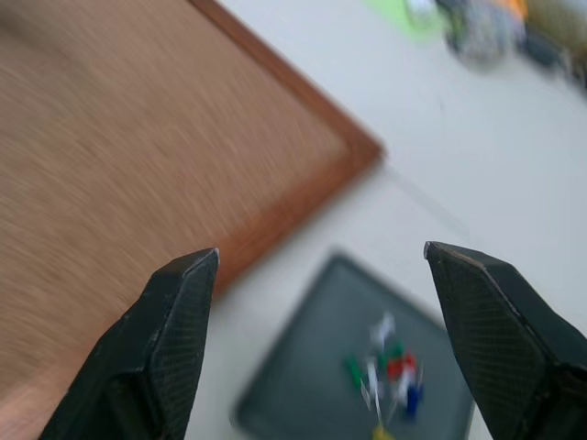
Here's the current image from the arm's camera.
How far is the tray at (302,366) from where the picture was taken?
Options: 0.153 m | 0.017 m | 0.036 m | 0.074 m
0.153 m

how far apart the surface at (390,150) and the tray at (302,366)
Options: 0.316 m | 0.151 m | 0.072 m | 0.035 m
0.151 m

What is the distance between the surface at (173,371) and the surface at (135,312), measured point to point?
0.013 m

Between the surface at (503,375) and the surface at (390,150), which is further from where the shot was taken?
Options: the surface at (390,150) | the surface at (503,375)
the surface at (390,150)

Tell me how far into the scene the surface at (475,74) sits, measured from the camera.
Options: 0.335 m | 0.181 m
0.335 m

How far away from the viewer does the surface at (135,312) sit?
Options: 0.034 m | 0.067 m
0.067 m

Tell me how far into the scene the surface at (194,352) sits, measured from the camera.
Options: 0.151 m | 0.043 m | 0.081 m
0.081 m

Can you tell if the surface at (299,85) is closer to the camera than the surface at (173,371)?
Options: No | Yes
No

